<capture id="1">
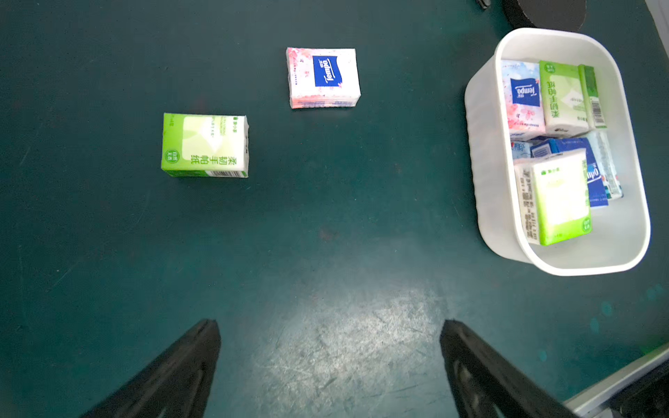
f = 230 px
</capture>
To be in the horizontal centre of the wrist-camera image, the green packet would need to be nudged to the right.
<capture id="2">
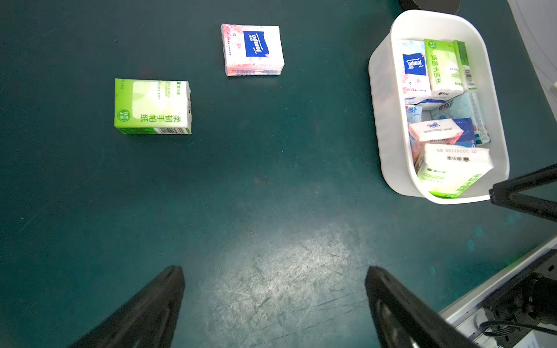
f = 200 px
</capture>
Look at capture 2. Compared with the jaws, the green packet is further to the left in the image.
